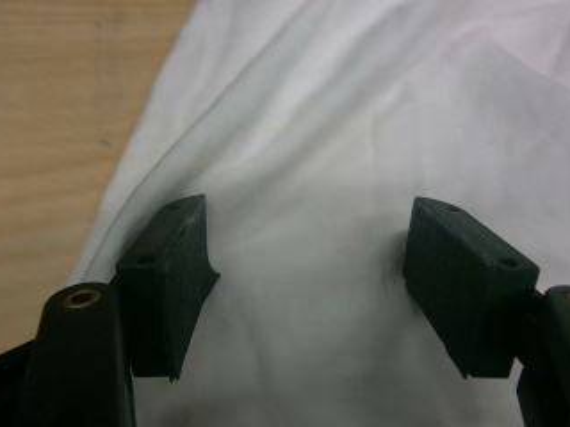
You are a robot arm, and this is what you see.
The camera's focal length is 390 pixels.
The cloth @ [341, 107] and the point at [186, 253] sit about 8.3 cm from each other.
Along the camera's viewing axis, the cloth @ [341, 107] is 13.7 cm out.
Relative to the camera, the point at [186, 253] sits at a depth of 8.1 cm.
